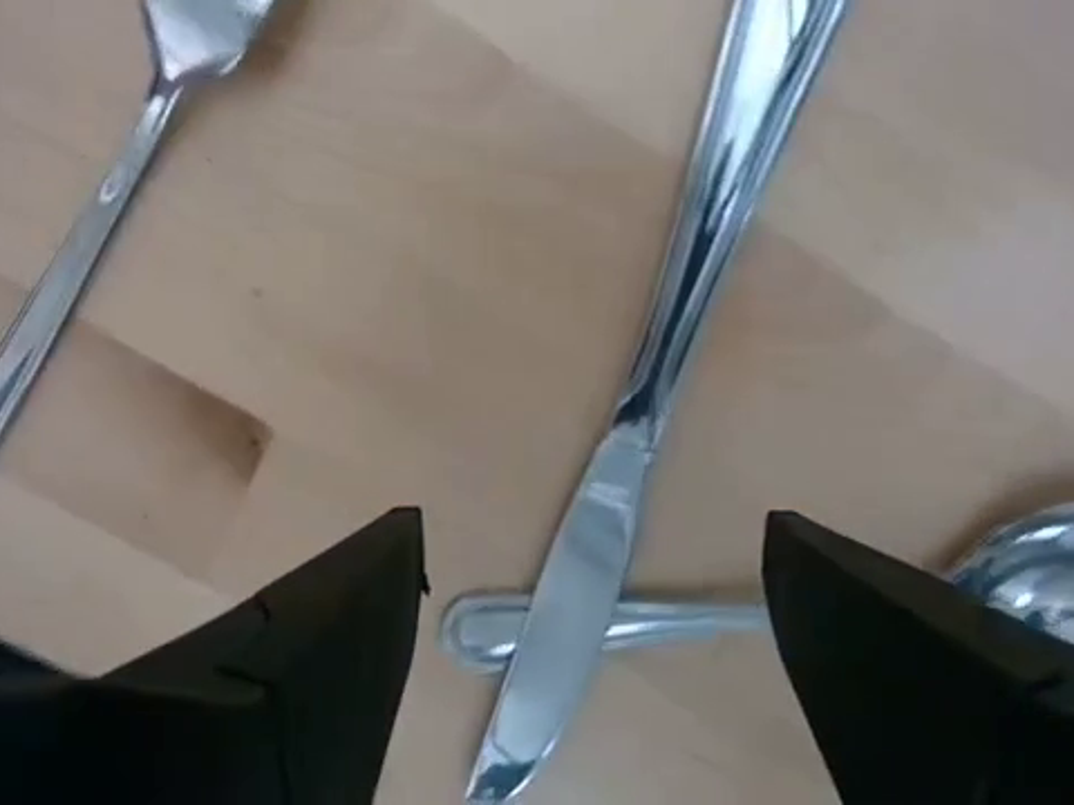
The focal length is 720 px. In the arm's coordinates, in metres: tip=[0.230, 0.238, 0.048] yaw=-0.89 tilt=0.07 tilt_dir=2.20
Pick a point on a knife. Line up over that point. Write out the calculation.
Knife: pixel (672, 338)
Going straight down, the gripper lands at: (592, 411)
Gap right in the picture: about 0.015 m
Gap up in the picture: about 0.016 m
Picture right, in the arm's axes = (cos(yaw), sin(yaw)) = (cos(-0.89), sin(-0.89)) = (0.629, -0.777)
Picture up, in the arm's axes = (-sin(yaw), cos(yaw)) = (0.777, 0.629)
Move = gap right * picture right + gap up * picture up = 0.015 * (0.629, -0.777) + 0.016 * (0.777, 0.629) = (0.022, -0.002) m
Target = tip + move = (0.230, 0.238) + (0.022, -0.002) = (0.252, 0.236) m
Length of the move = sqrt(0.022^2 + (-0.002)^2) = 0.022 m
Already lined up (within 0.02 m)? 0.022 >= 0.02, so no
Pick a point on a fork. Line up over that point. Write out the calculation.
Fork: pixel (66, 267)
Going straight down, the gripper lands at: (592, 411)
Gap right in the picture: about -0.112 m
Gap up in the picture: about 0.030 m
Picture right, in the arm's axes = (cos(yaw), sin(yaw)) = (cos(-0.89), sin(-0.89)) = (0.629, -0.777)
Picture up, in the arm's axes = (-sin(yaw), cos(yaw)) = (0.777, 0.629)
Move = gap right * picture right + gap up * picture up = -0.112 * (0.629, -0.777) + 0.030 * (0.777, 0.629) = (-0.047, 0.106) m
Target = tip + move = (0.230, 0.238) + (-0.047, 0.106) = (0.183, 0.344) m
Length of the move = sqrt((-0.047)^2 + 0.106^2) = 0.116 m
Already lined up (within 0.02 m)? 0.116 >= 0.02, so no
